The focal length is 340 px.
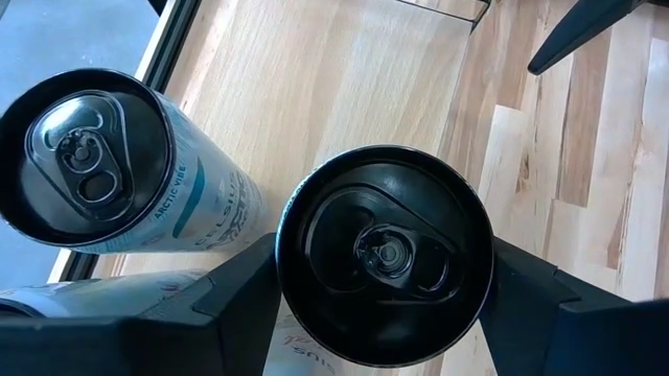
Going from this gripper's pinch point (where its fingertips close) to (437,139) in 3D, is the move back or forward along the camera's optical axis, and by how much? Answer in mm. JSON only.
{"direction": "forward", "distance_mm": 155}

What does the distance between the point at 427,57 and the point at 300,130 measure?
12.0 cm

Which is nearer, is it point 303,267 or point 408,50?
point 303,267

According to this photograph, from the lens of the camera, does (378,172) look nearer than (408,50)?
Yes

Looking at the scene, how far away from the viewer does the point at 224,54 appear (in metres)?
0.275

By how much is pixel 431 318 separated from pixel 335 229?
3.5 centimetres

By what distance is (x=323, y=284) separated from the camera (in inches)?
3.60

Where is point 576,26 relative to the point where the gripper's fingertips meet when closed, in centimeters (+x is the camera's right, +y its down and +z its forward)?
(7.4, -7.6, 0.7)

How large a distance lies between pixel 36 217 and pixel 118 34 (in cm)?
160.1

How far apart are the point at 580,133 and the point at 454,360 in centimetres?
32.2

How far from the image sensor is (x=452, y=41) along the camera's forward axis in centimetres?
28.0

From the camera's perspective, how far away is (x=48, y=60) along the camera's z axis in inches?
51.81

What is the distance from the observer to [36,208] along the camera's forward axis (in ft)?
0.325

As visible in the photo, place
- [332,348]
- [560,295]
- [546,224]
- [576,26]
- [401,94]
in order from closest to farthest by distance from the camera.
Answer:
[560,295] → [332,348] → [576,26] → [401,94] → [546,224]

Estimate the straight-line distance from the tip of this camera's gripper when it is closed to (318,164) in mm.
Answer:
156

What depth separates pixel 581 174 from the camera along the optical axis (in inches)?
16.34

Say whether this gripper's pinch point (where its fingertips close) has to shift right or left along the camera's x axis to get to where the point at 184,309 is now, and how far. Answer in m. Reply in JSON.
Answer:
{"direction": "left", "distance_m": 0.037}

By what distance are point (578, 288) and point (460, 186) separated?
35 millimetres

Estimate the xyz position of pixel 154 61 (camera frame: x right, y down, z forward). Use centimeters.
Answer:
(-22.8, -16.3, 42.1)

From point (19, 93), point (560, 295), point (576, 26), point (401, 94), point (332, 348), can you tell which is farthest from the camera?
point (19, 93)

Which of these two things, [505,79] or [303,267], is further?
[505,79]

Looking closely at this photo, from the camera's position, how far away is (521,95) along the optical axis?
43.4 centimetres

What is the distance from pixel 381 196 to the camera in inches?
3.70

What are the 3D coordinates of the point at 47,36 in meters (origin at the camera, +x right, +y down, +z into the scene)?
(-1.151, -0.618, 1.336)

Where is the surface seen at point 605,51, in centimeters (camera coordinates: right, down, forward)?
(36.1, -18.7, 44.9)

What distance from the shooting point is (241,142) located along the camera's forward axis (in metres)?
0.261

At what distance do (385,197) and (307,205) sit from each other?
0.021 meters
